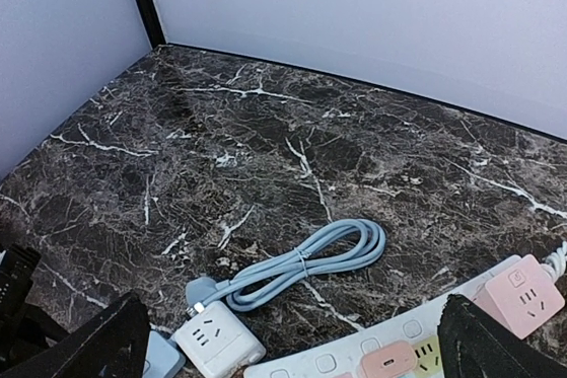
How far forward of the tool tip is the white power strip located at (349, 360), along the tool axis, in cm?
9.0

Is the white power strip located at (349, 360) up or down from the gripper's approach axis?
down

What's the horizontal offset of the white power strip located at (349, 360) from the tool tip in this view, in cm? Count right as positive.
4.7

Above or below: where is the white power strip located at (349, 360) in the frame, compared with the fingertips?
below

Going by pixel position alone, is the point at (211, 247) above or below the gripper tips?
above

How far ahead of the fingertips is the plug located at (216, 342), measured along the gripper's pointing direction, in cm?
9.6

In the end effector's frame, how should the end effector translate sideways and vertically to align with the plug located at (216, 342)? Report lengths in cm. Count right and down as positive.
(-6.6, 17.4)

